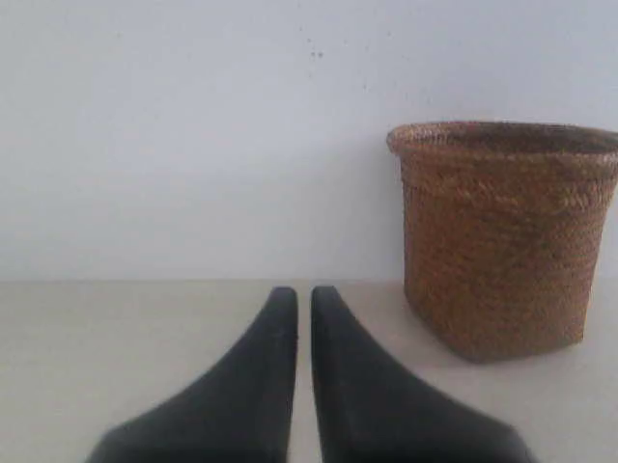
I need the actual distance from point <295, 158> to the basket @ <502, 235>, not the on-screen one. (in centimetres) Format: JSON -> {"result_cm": 29.8}
